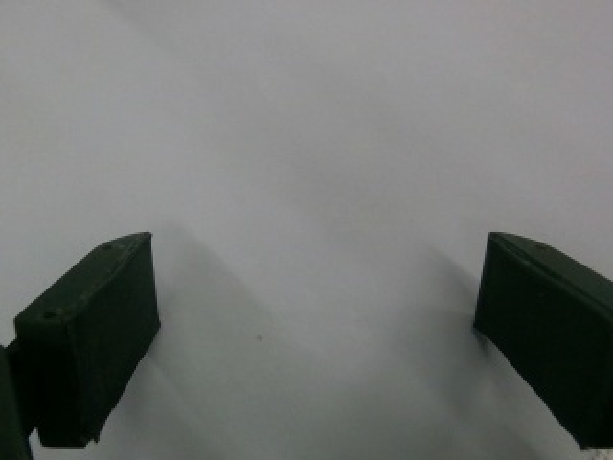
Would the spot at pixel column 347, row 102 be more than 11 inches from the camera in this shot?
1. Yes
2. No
2. No
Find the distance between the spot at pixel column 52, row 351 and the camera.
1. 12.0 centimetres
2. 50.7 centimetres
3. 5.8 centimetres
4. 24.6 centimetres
3. 5.8 centimetres
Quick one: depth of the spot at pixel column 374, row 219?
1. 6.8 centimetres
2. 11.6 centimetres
2. 11.6 centimetres
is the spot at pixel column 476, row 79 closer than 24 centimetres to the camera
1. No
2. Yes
2. Yes
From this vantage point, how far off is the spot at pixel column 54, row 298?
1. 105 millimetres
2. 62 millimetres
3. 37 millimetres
2. 62 millimetres
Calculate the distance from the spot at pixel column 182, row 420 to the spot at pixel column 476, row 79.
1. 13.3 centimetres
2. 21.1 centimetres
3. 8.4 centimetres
1. 13.3 centimetres
